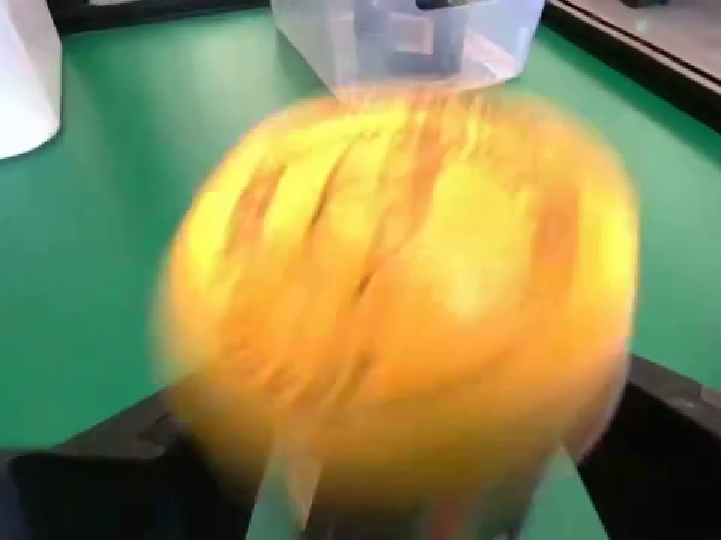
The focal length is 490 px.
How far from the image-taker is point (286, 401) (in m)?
0.065

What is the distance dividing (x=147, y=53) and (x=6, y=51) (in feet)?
0.468

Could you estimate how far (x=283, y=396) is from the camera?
66 mm

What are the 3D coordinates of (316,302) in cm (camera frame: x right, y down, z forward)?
(-0.6, 0.5, 6.9)

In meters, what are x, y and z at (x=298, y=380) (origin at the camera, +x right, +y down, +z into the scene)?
(-0.008, 0.015, 0.066)

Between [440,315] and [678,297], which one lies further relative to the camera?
[678,297]

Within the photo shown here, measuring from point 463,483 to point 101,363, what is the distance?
0.142m

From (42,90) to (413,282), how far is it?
0.915 ft

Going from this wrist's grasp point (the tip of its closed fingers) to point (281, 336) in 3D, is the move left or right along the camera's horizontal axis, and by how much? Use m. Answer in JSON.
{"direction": "left", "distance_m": 0.021}

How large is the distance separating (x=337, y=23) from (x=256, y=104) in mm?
74

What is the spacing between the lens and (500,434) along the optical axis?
0.066 meters

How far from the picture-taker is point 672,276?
0.602ft

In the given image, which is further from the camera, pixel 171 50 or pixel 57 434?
pixel 171 50

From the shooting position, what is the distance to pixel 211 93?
30.8 cm

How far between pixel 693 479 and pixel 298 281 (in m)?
0.058

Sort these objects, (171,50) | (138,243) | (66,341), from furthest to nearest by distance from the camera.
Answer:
(171,50)
(138,243)
(66,341)

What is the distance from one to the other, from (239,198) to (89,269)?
151mm

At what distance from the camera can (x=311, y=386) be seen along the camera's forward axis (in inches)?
2.58

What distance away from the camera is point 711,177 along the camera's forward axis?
0.739ft

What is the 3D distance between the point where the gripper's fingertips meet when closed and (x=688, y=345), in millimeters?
112

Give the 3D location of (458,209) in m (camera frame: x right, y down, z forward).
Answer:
(0.015, -0.009, 0.074)

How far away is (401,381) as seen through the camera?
64 mm

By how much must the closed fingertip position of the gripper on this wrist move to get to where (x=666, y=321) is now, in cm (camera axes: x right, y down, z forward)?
(9.6, -0.1, 5.9)

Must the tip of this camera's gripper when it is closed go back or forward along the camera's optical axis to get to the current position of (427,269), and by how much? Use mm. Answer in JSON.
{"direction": "back", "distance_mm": 40}

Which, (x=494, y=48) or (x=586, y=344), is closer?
(x=586, y=344)

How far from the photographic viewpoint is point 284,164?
8.1cm

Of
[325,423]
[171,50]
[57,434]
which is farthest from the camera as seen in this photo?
[171,50]
